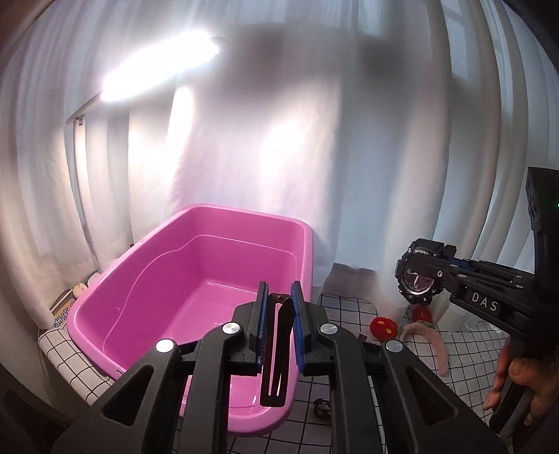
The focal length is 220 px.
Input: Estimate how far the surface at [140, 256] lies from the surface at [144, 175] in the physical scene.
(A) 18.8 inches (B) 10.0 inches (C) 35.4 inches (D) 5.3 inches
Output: (B)
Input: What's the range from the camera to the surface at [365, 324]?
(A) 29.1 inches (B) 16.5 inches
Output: (B)
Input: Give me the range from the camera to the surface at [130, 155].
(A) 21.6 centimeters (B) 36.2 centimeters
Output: (B)
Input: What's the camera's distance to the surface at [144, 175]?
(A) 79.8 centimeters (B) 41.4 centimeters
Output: (B)
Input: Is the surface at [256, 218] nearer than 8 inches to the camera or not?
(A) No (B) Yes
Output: (A)
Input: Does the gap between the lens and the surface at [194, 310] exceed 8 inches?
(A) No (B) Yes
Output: (B)
